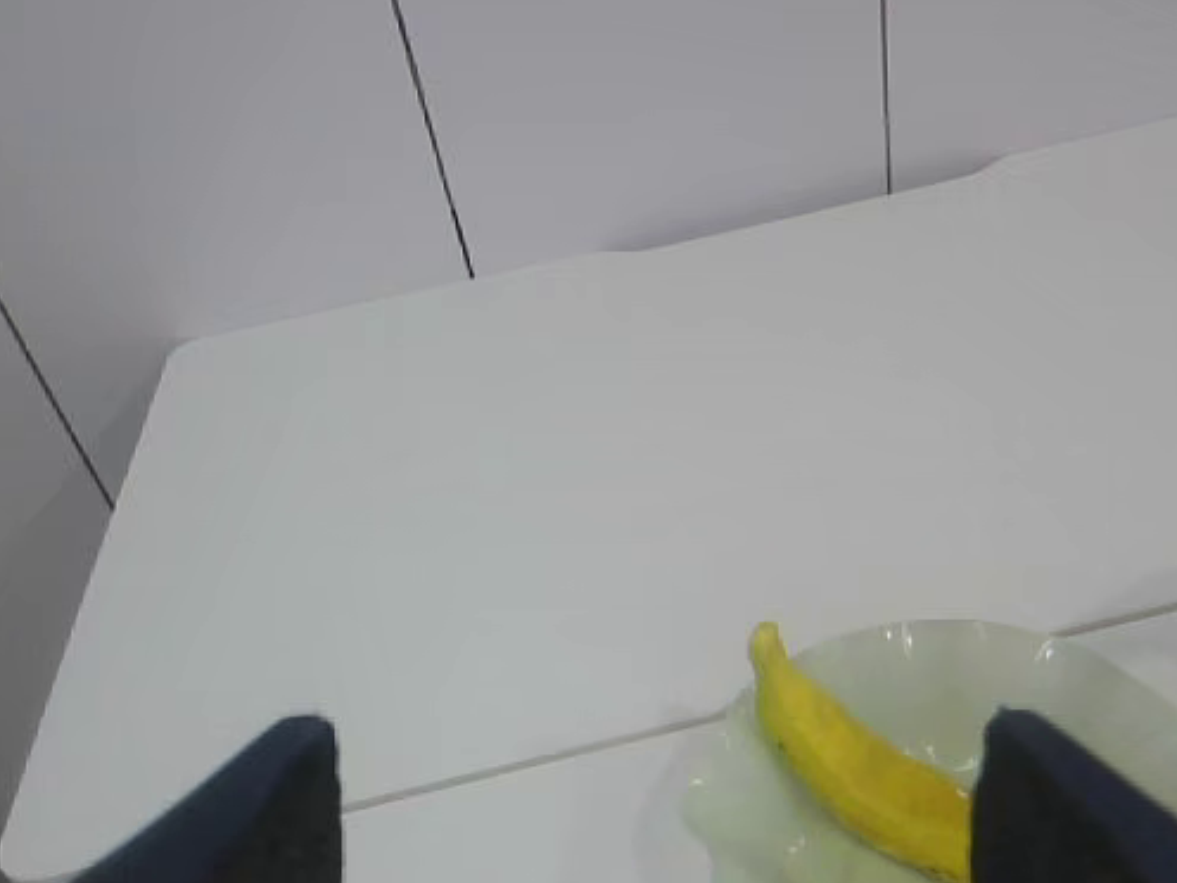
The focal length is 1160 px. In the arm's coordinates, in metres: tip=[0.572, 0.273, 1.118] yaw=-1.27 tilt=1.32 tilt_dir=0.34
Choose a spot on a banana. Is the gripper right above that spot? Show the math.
Banana: at (886, 798)
Where the gripper would land: below the image
Offset right in the image ≈ 0.065 m
Offset up in the image ≈ 0.256 m
Image right, in the arm's axes = (cos(yaw), sin(yaw)) = (cos(-1.27), sin(-1.27)) = (0.296, -0.955)
Image up, in the arm's axes = (-sin(yaw), cos(yaw)) = (0.955, 0.296)
Move = offset right × image right + offset up × image up = 0.065 × (0.296, -0.955) + 0.256 × (0.955, 0.296) = (0.264, 0.014) m
New position = tip + move = (0.572, 0.273) + (0.264, 0.014) = (0.836, 0.287) m
Distance to move = √(0.264² + 0.014²) = 0.264 m
Lined up (within 0.02 m)? 0.264 ≥ 0.02, so no
